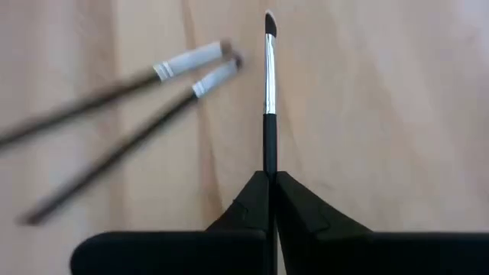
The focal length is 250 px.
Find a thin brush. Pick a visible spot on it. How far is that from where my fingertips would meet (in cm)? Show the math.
Where the fingertips would meet: pixel (269, 181), depth ≈ 10.9 cm
Thin brush: pixel (36, 215), depth ≈ 11.7 cm
Ahead = object depth - fingertip depth = 11.7 - 10.9 = 0.8 cm
Right of the fingertips ≈ -11.1 cm
Down from the fingertips ≈ 1.8 cm
Total distance = sqrt(ahead^2 + right^2 + down^2) = sqrt(0.8^2 + (-11.1)^2 + 1.8^2) = 11.3 cm
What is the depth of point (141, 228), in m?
0.12
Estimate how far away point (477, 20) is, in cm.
16.1
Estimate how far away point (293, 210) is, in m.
0.07
